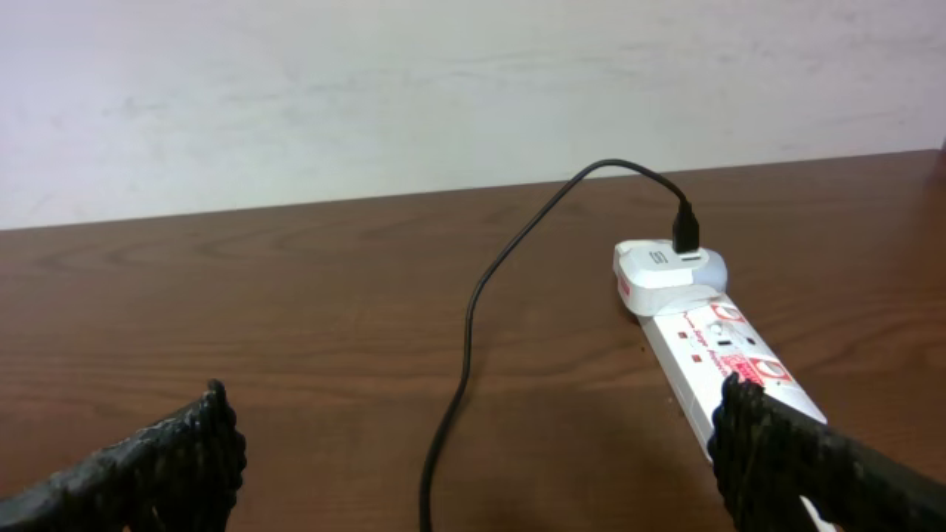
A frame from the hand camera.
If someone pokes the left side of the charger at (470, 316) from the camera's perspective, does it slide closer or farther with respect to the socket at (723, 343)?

Closer.

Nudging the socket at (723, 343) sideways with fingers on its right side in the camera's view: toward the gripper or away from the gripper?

Toward the gripper.

